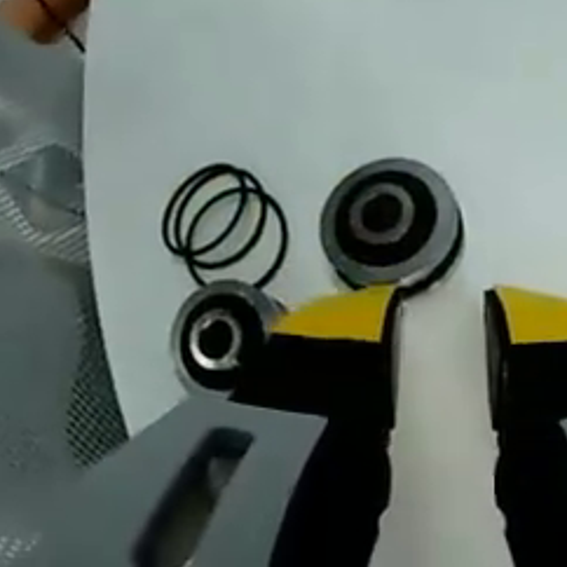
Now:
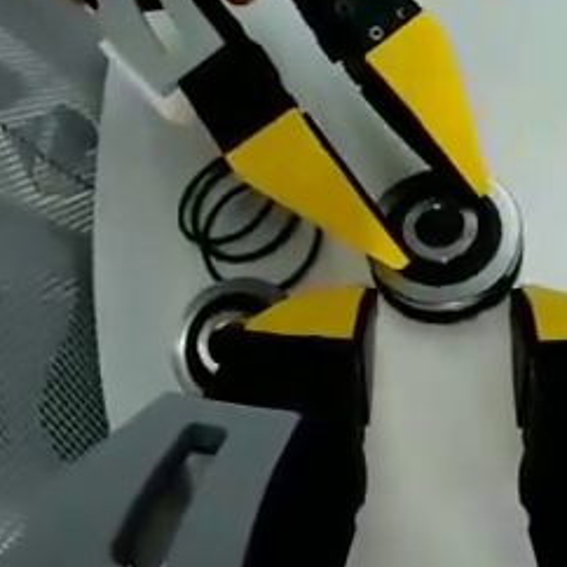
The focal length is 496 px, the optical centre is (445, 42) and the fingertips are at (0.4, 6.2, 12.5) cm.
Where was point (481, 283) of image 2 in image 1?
[424, 261]
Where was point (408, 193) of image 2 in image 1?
[354, 186]
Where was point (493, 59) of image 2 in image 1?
[434, 44]
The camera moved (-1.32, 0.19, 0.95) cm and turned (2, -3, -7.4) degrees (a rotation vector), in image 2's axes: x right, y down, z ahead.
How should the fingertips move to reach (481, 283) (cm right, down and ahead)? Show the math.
Match in image 1: (424, 261)
Lens distortion: too large to triangulate
Depth by eye ≈ 11.3 cm
Right of the camera ≈ 0.9 cm
Down from the camera ≈ 6.0 cm
From the fingertips = (right, down, depth) − fingertips = (0.9, 6.0, 11.3) − (0.4, 6.2, 12.5) = (0.5, -0.2, -1.2) cm
Between the fingers? yes
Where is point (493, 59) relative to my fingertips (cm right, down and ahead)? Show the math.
Match in image 1: (434, 44)
Lens distortion: small
With the camera's turn undone = (434, 44) rotated by (-2, 3, 7.4) degrees = (459, 62)
Parallax in x = 459 − 493 = -34 px
Pixels from centre = 459 − 445 = 14 px
Depth = (focal length × move right − pixels from centre × move ahead) ÷ parallax = (496 × (-1.32) − 14 × 0.95) ÷ (-34) = (-654.72 − 13.3) ÷ (-34) = -668.02 ÷ (-34) = 19.6 cm
Right of the camera = (x − centre x) × depth ÷ focal length = (493 − 445) × 19.6 ÷ 496 = 1.9 cm
Down from the camera = (y − centre y) × depth ÷ focal length = (59 − 42) × 19.6 ÷ 496 = 0.7 cm
From the fingertips = (right, down, depth) − fingertips = (1.9, 0.7, 19.6) − (0.4, 6.2, 12.5) = (1.5, -5.5, 7.1) cm
Between the fingers? no
